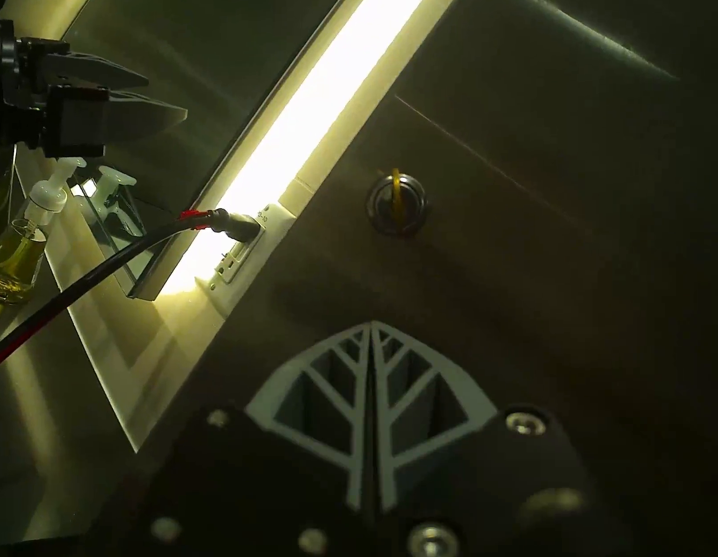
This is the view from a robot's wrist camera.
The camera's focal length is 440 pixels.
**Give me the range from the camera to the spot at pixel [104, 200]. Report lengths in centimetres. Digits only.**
51.3

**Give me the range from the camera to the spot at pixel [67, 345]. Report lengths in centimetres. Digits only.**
52.0

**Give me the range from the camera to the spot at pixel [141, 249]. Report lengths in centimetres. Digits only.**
32.6

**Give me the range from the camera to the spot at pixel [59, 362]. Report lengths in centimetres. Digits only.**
48.9

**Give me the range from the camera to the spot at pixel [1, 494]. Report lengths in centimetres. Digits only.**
30.9

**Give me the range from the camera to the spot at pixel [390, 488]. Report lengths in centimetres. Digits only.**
6.5

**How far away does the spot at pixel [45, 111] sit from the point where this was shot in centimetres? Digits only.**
19.8

